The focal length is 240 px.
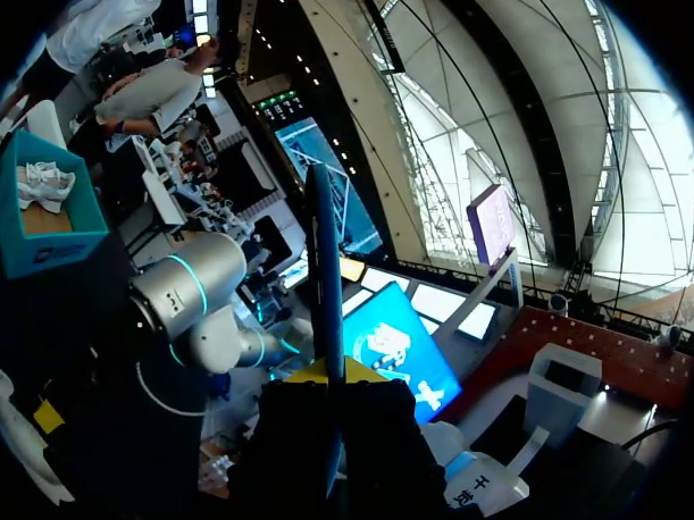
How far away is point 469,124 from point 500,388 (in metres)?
5.113

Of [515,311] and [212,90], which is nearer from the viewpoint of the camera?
[515,311]

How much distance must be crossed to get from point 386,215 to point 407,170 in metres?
1.399

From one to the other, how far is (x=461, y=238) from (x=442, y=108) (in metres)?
3.285

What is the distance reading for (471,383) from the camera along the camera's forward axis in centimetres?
193.2

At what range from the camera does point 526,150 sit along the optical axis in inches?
132.31

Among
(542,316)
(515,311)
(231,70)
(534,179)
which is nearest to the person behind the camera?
(542,316)

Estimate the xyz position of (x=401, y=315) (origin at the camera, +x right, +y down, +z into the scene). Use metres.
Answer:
(0.336, 0.338, 1.428)

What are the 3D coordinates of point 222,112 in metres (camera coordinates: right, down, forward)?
(-3.956, -4.750, 5.882)

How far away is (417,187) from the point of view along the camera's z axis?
6.229 m

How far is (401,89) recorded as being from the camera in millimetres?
5088

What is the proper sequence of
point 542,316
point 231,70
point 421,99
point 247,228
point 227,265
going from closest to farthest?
1. point 227,265
2. point 542,316
3. point 247,228
4. point 421,99
5. point 231,70

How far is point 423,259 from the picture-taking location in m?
6.794

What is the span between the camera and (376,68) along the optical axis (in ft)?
16.199

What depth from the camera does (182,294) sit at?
23.6 cm

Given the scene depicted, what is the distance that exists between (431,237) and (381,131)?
10.658ft

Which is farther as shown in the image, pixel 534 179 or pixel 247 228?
pixel 534 179

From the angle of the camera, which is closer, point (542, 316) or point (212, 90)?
point (542, 316)

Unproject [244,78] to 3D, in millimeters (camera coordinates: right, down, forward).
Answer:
(-3254, -5911, 5623)

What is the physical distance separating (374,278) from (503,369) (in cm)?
375.3

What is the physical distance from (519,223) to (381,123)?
169.71 inches

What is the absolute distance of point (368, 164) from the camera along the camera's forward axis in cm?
624.6

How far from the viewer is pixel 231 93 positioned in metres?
5.774
